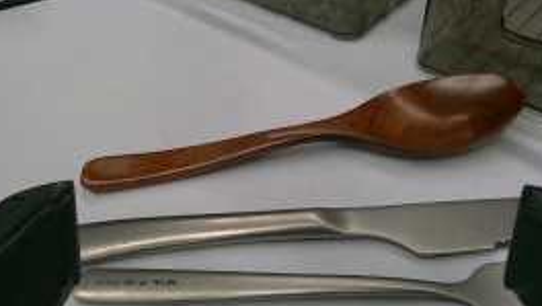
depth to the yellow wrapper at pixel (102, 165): Not in frame
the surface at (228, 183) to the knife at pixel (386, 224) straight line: 63 mm
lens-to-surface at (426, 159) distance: 182 mm
